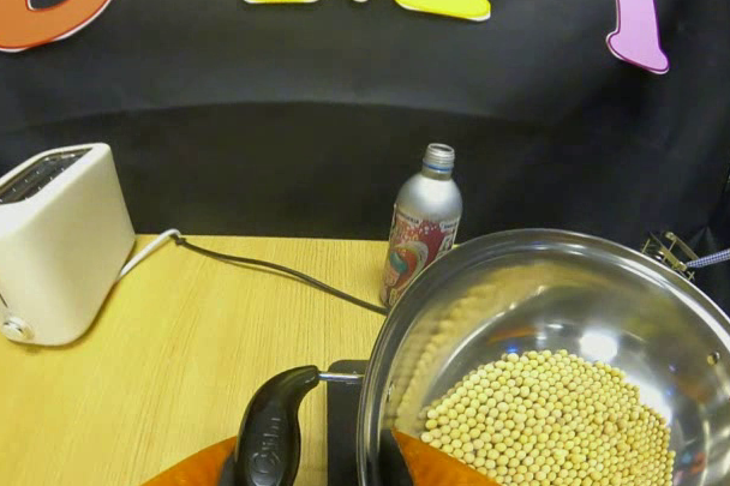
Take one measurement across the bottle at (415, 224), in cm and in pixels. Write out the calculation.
True span ≈ 5.6 cm
Opposite edges: (391, 221), (455, 231)
Span in the image = √((455 - 391)² + (231 - 221)²) = 65 px
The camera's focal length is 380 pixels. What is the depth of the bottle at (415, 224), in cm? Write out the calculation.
Depth = focal length × true span / span in the image = 380 × 5.6 / 65 = 32.7 cm
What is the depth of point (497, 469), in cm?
15.9
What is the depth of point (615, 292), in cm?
20.4
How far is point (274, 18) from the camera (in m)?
0.399
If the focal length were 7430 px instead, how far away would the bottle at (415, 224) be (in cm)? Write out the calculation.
Depth = focal length × true span / span in the image = 7430 × 5.6 / 65 = 640.1 cm
